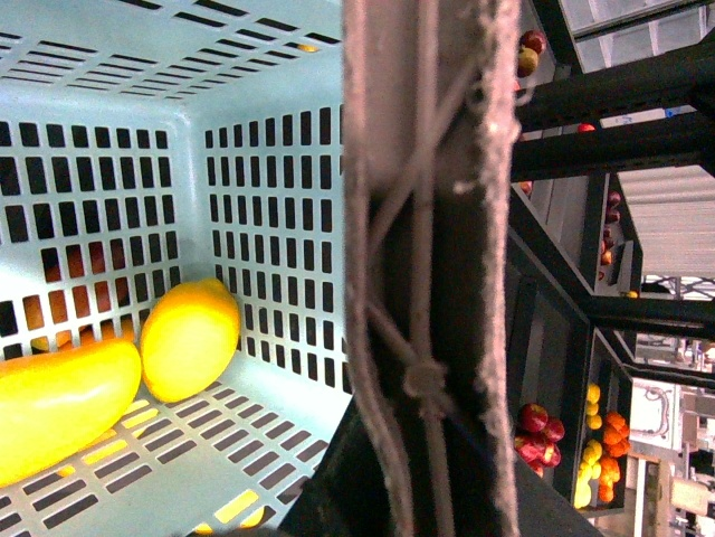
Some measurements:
Does the lemon fit in 20 centimetres of space side to side? True or false?
Answer:
true
What's the straight distance from the lemon @ x=189, y=335 over to the mango @ x=56, y=402? No need to be exact. Answer in a sentence.
Answer:
It comes to 8 centimetres.
